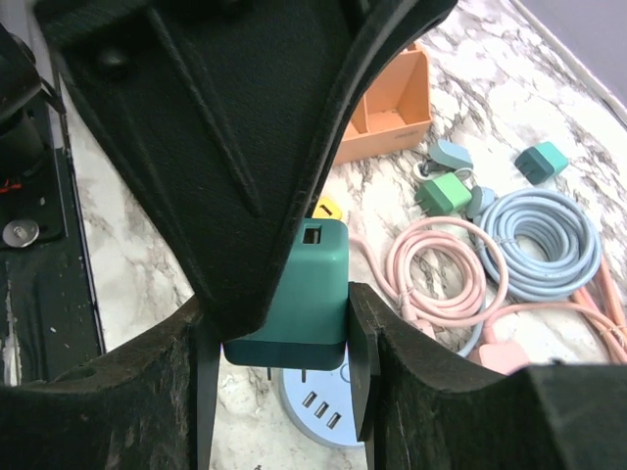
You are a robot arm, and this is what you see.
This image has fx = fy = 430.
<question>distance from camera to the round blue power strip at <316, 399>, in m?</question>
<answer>0.329 meters</answer>
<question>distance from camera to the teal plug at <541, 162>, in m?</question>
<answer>0.499 meters</answer>
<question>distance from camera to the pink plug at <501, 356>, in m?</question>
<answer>0.370 meters</answer>
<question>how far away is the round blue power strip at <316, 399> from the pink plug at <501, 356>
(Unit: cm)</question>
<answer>16.9 centimeters</answer>
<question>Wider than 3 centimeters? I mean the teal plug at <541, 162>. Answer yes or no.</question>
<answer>yes</answer>
